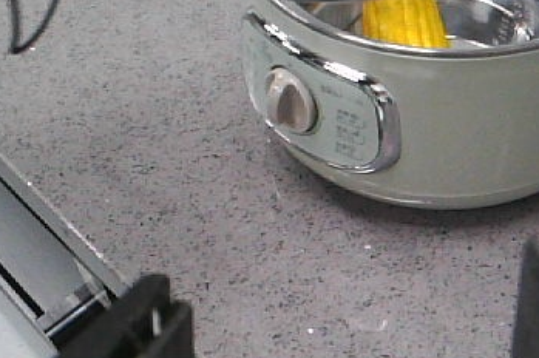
Operator: Where does the knob sit laterally compared with the fingertips?
[A] left by 2.8 cm
[B] right by 2.8 cm
Robot: A
Operator: How far ahead of the fingertips, along the gripper's axis, is the knob?
[A] 29.3 cm
[B] 43.5 cm
Robot: A
